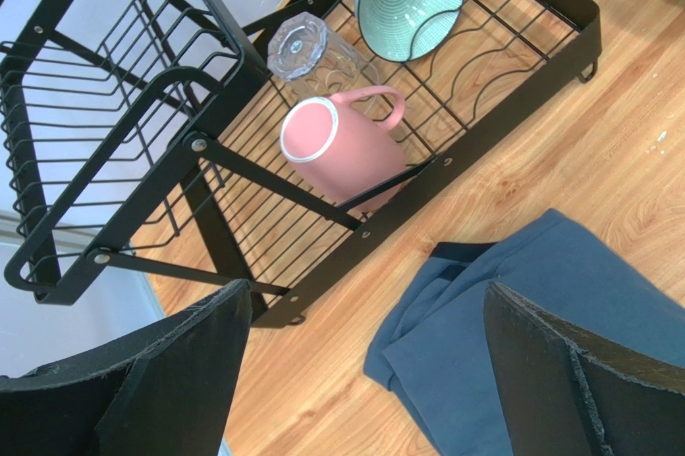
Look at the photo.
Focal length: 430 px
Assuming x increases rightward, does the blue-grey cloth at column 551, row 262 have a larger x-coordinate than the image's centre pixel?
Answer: yes
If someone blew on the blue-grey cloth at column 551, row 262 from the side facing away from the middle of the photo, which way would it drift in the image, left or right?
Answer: left
